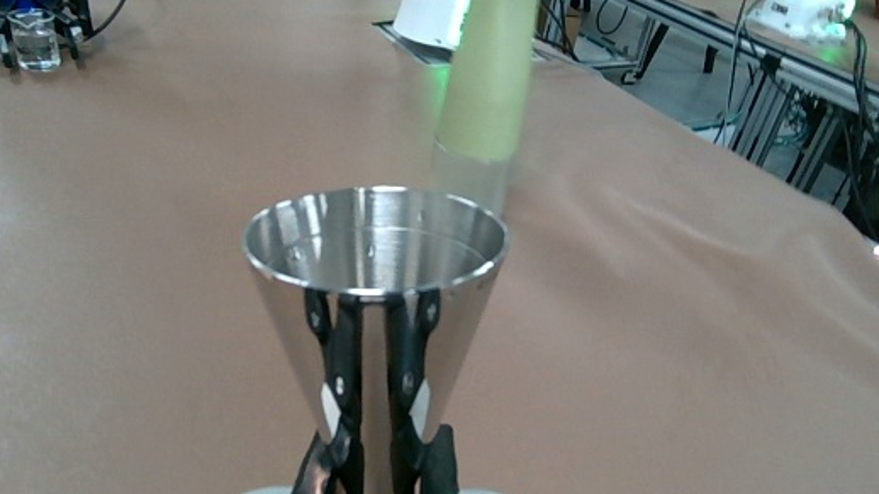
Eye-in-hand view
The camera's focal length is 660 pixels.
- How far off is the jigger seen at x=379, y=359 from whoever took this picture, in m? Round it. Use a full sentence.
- The jigger seen at x=379, y=359 is at a depth of 0.10 metres.
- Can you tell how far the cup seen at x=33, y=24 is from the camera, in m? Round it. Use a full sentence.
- Looking through the camera, the cup seen at x=33, y=24 is about 0.73 metres away.
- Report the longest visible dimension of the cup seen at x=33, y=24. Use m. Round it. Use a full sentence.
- The span of the cup seen at x=33, y=24 along its longest direction is 0.07 metres.
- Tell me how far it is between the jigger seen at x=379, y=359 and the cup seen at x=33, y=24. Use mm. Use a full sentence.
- distance from the jigger seen at x=379, y=359 to the cup seen at x=33, y=24 is roughly 805 millimetres
